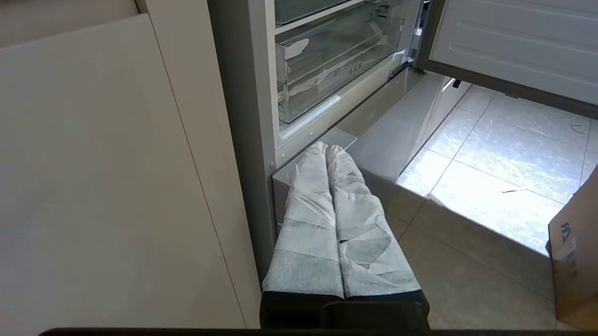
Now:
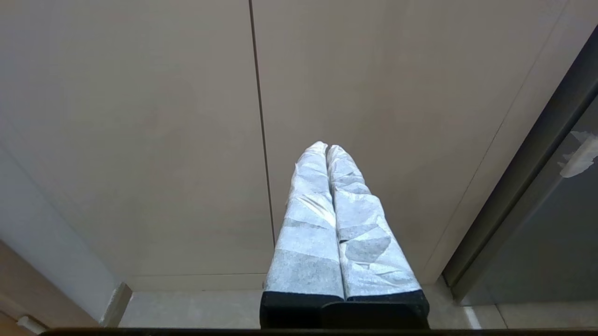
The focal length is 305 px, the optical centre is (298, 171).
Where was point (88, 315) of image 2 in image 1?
out of view
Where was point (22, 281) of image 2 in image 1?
out of view
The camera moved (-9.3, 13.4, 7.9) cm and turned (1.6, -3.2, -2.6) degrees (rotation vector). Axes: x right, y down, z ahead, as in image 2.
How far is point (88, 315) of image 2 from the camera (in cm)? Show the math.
In image 1: out of view, so can't triangulate
Depth ~ 83.5 cm
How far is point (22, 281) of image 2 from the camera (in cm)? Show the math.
In image 1: out of view, so can't triangulate
Depth ~ 65.2 cm
